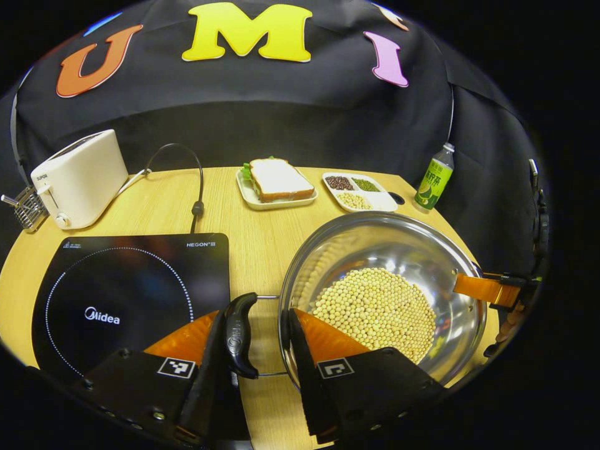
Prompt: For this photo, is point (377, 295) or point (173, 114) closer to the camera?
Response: Point (377, 295).

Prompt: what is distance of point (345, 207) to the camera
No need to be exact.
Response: 35 cm.

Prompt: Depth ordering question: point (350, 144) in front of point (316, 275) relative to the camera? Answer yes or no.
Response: No.

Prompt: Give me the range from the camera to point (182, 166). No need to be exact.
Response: 45 cm.

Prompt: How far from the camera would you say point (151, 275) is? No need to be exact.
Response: 15 cm.

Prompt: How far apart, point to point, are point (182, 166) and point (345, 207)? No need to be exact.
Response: 43 cm.

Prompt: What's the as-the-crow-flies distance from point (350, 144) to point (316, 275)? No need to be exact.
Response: 51 cm.

